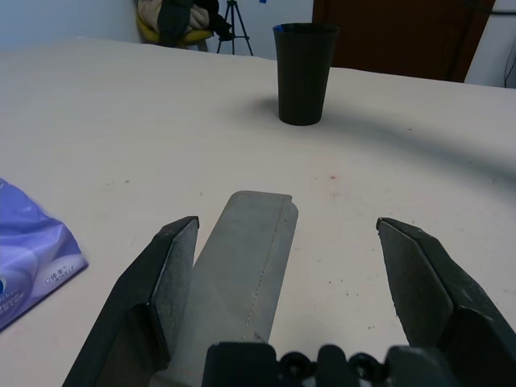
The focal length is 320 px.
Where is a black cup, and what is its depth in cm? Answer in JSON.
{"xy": [305, 44], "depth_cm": 36.0}
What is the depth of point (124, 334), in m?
0.07
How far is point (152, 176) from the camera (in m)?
0.33
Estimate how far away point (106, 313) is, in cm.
7.1
